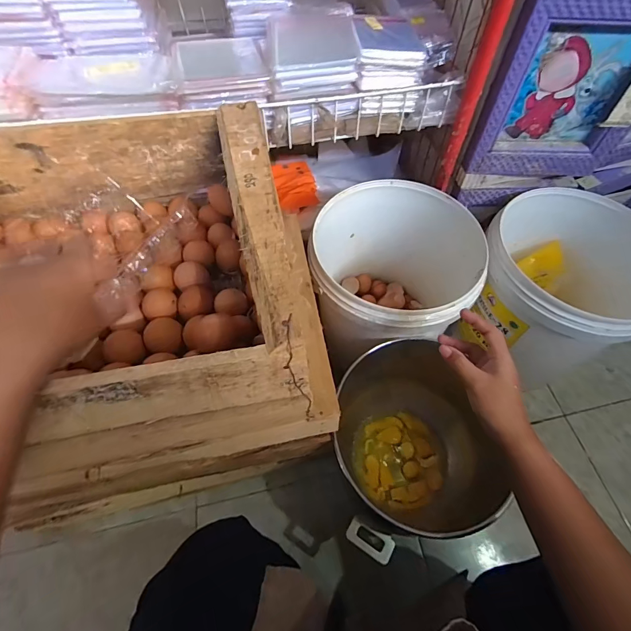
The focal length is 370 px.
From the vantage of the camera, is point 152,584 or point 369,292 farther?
point 369,292

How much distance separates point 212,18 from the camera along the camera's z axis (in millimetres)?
663

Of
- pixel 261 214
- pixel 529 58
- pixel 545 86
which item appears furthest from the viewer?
pixel 545 86

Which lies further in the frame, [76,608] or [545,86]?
[76,608]

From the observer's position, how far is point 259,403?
375 mm

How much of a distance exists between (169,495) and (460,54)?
3.059ft

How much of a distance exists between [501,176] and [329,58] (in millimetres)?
402

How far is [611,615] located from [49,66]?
35.74 inches

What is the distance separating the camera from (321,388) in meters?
0.49

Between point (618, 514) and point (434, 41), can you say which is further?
point (618, 514)

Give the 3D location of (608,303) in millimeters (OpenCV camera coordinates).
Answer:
(591, -29, 708)

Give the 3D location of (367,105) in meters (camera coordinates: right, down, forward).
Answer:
(0.086, -0.342, 0.553)

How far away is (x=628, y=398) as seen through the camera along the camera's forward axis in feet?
2.76

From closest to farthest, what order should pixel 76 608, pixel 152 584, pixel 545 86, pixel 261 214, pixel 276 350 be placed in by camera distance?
pixel 276 350 → pixel 261 214 → pixel 152 584 → pixel 545 86 → pixel 76 608

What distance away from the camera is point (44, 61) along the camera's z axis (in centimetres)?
51.8

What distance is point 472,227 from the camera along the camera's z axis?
0.66m

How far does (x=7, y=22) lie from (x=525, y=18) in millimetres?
739

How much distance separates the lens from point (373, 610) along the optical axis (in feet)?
2.27

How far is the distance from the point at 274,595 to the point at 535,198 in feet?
2.63

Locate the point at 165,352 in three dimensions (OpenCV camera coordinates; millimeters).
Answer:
(-177, 39, 460)

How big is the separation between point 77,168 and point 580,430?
1056 mm

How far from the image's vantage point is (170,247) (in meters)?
0.53

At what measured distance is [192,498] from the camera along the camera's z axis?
2.519 feet
